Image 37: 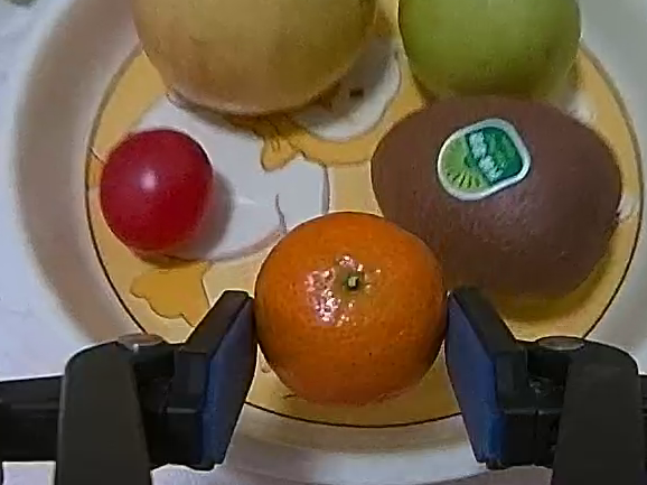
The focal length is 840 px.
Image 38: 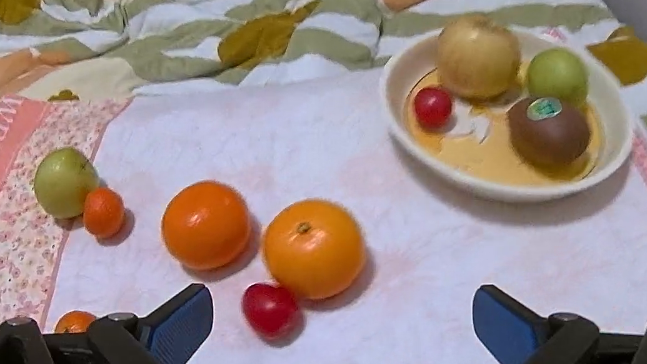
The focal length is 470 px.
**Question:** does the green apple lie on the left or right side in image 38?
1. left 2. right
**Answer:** 1

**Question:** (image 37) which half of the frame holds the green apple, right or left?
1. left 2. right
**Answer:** 2

